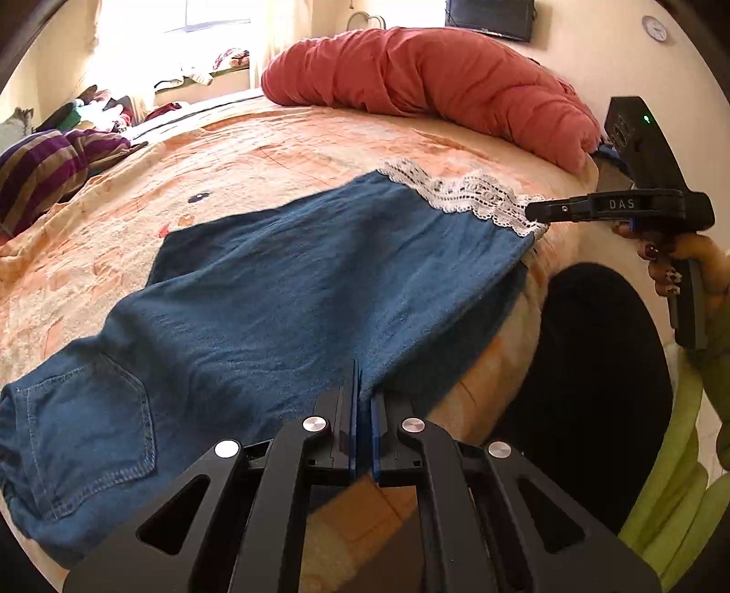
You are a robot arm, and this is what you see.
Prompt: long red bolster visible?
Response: yes

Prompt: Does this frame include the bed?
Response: yes

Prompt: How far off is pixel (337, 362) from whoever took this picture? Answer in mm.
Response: 147 mm

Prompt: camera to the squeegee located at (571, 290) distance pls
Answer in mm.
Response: squeegee not visible

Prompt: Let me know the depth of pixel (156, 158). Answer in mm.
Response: 428 mm

